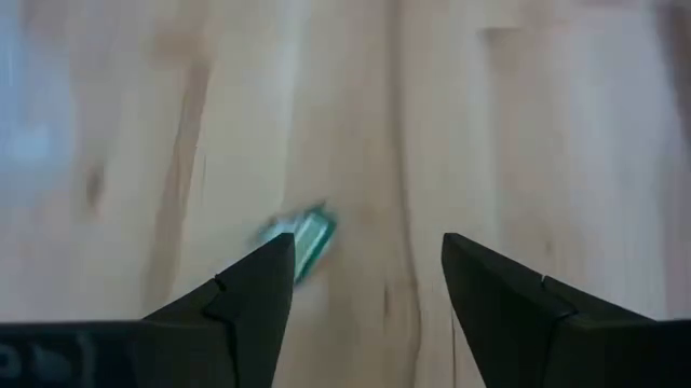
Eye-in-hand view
- The green-and-white Stevia packet sits on which side of the fingers, left or right?
- Left
- How far away along the pointing direction is the green-and-white Stevia packet from the gripper fingertips? Roughly is fine.
- Approximately 2 cm
